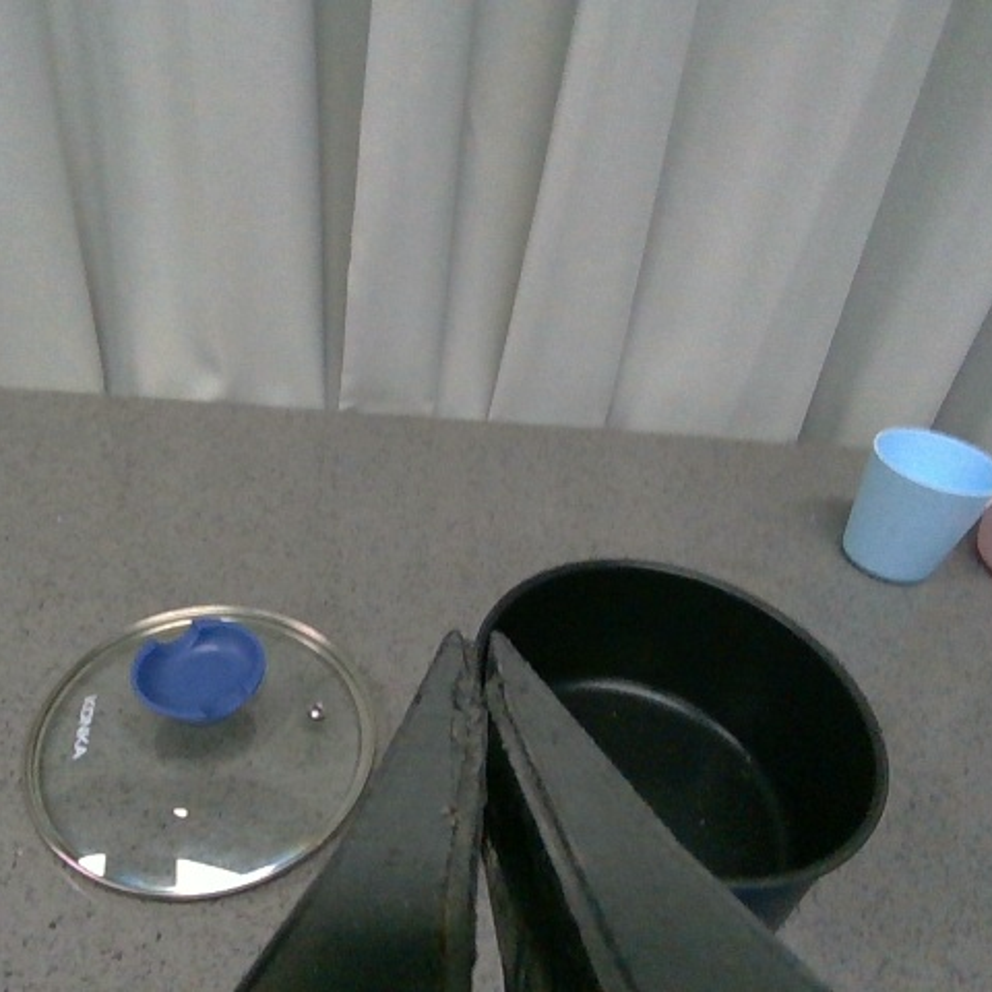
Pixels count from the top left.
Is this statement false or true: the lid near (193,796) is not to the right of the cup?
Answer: true
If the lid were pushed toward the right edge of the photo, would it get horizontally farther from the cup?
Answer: no
